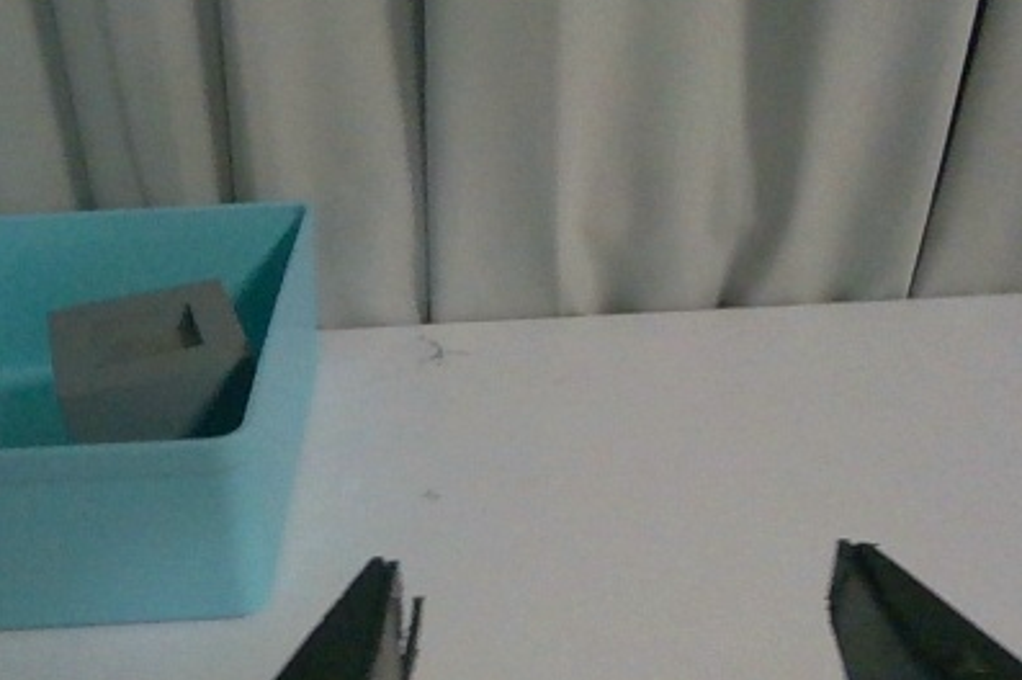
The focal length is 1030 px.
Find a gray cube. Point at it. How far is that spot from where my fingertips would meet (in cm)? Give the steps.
Where the fingertips would meet: at (571, 575), depth ≈ 10.0 cm
Gray cube: at (148, 364), depth ≈ 47.9 cm
Forward = object depth - fingertip depth = 47.9 - 10.0 = 37.9 cm
Right of the fingertips ≈ -16.8 cm
Down from the fingertips ≈ -1.3 cm
Straight-line distance = √(forward² + right² + down²) = √(37.9² + (-16.8)² + (-1.3)²) = 41.5 cm
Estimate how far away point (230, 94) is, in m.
0.576
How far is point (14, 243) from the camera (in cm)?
59.0
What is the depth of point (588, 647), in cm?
43.7
